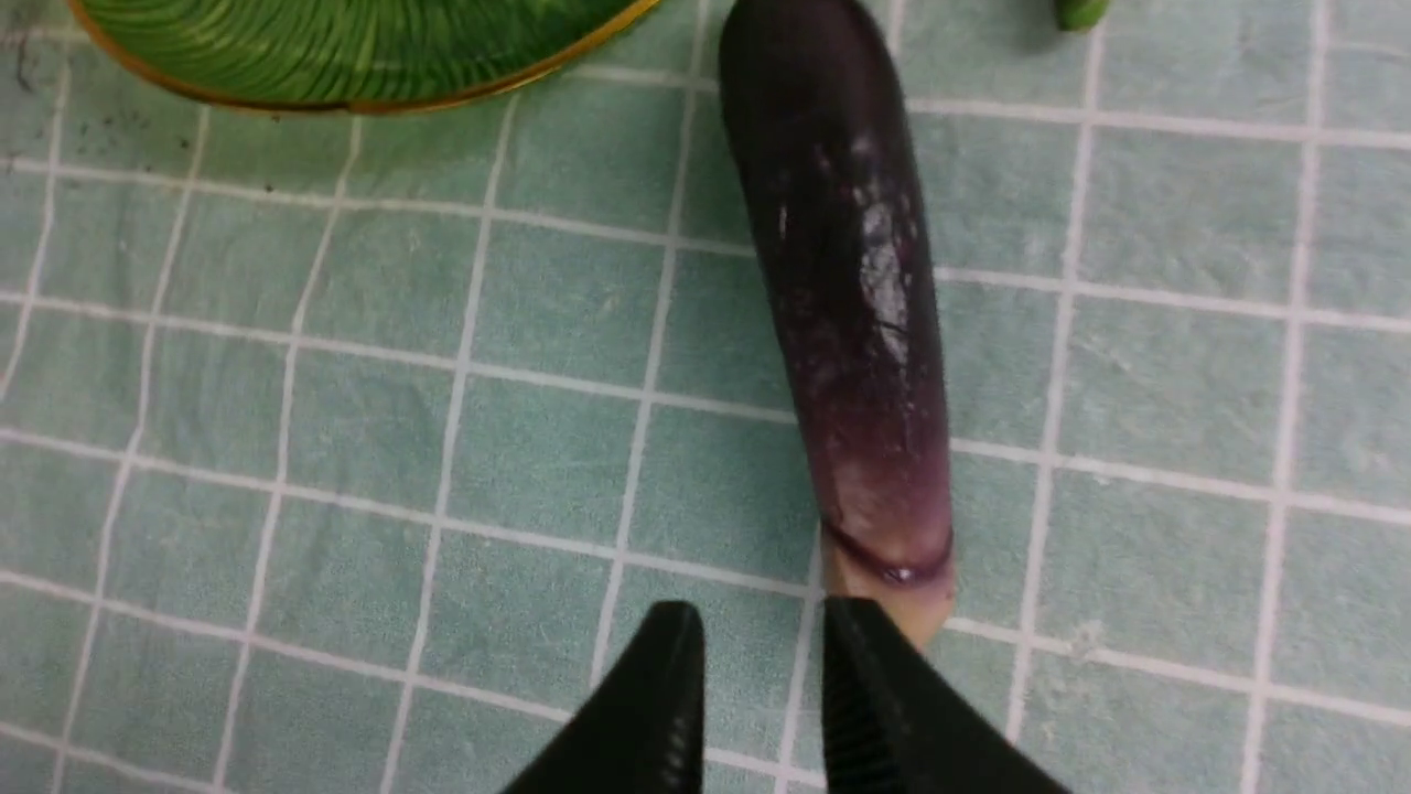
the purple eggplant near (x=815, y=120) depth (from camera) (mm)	212
